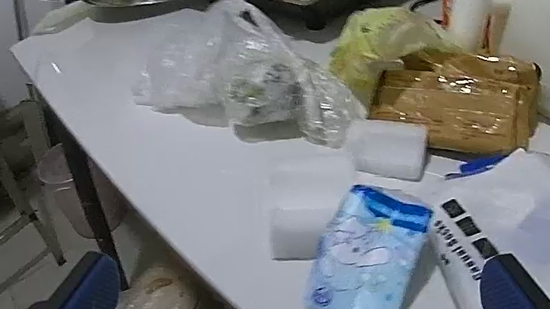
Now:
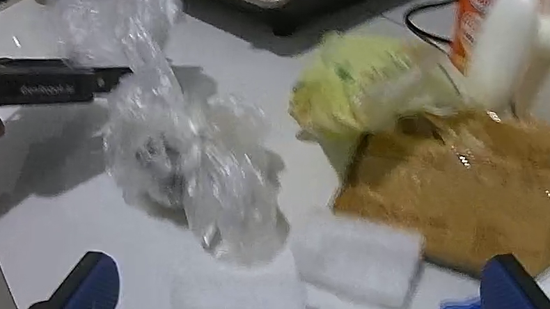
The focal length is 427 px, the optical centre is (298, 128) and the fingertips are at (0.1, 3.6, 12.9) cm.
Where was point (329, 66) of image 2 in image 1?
[355, 29]
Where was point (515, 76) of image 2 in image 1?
[479, 27]
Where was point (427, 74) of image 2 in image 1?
[419, 28]
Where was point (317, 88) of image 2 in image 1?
[347, 49]
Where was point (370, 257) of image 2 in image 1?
[393, 146]
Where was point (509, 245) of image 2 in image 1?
[487, 132]
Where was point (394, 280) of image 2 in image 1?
[409, 154]
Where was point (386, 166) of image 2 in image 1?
[398, 91]
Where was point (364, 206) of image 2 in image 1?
[386, 115]
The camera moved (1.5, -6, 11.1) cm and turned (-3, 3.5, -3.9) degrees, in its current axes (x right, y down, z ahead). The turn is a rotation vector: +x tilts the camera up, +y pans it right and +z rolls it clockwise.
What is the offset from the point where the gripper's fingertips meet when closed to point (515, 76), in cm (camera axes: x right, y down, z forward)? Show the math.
Match in image 1: (479, 27)
Lens distortion: too large to triangulate
Depth by eye ≈ 20.7 cm
Right of the camera ≈ 11.7 cm
Down from the camera ≈ -2.8 cm
Offset = (right, down, depth) - fingertips = (11.7, -2.8, 20.7) - (0.1, 3.6, 12.9) = (11.6, -6.4, 7.8) cm
Would closing now pinch that exact spot? no
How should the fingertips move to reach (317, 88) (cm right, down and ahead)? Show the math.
Match in image 1: (347, 49)
Lens distortion: small
Corrected for the turn = (347, 49) rotated by (3, -3.5, 3.9) degrees = (327, 29)
Disparity in y = 29 - 88 = -59 px
Pixels from centre = 29 - 128 = -99 px
Depth = (focal length · move down - pixels from centre · move ahead) / disparity = (427 · (-6) - (-99) · 11.1) / (-59) = (-2562 - (-1098.9)) / (-59) = -1463.1 / (-59) = 24.8 cm
Right of the camera = (x - centre x) · depth / focal length = (317 - 298) · 24.8 / 427 = 1.1 cm
Down from the camera = (y - centre y) · depth / focal length = (88 - 128) · 24.8 / 427 = -2.3 cm
Offset = (right, down, depth) - fingertips = (1.1, -2.3, 24.8) - (0.1, 3.6, 12.9) = (1.0, -5.9, 11.9) cm
Would closing now pinch that exact spot? no
